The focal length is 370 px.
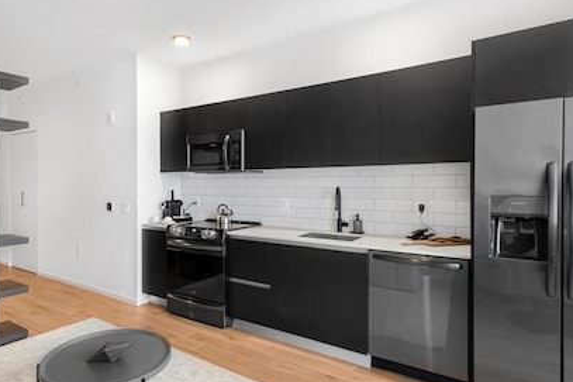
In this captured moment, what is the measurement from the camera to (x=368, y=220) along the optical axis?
3.44 m

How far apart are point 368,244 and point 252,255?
100 centimetres

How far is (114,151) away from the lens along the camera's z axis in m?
4.15

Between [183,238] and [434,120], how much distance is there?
2446mm

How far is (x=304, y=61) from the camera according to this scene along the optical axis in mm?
3688

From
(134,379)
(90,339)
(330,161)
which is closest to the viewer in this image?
(134,379)

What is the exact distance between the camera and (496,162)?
93.2 inches

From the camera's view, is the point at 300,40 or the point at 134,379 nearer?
the point at 134,379

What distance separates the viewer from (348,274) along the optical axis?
9.50 feet

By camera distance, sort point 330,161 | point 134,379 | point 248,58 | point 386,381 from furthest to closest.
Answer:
point 248,58 > point 330,161 > point 386,381 > point 134,379

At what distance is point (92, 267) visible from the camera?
438 cm

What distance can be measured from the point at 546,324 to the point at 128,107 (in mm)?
4003

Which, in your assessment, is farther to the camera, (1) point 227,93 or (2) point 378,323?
(1) point 227,93

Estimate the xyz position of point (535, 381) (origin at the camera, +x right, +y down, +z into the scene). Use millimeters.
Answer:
(1331, 1035, 2303)

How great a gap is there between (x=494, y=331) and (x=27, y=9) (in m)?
4.08

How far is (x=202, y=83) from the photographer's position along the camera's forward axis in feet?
14.3

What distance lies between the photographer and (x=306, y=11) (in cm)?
317

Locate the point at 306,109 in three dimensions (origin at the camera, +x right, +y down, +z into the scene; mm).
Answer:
(152, -733, 3345)

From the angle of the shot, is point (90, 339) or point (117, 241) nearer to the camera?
point (90, 339)

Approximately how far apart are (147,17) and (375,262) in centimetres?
275

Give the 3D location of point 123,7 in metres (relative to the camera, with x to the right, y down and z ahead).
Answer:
(-1.35, -1.52, 2.83)

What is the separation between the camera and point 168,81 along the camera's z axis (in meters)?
4.34

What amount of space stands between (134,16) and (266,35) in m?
1.28
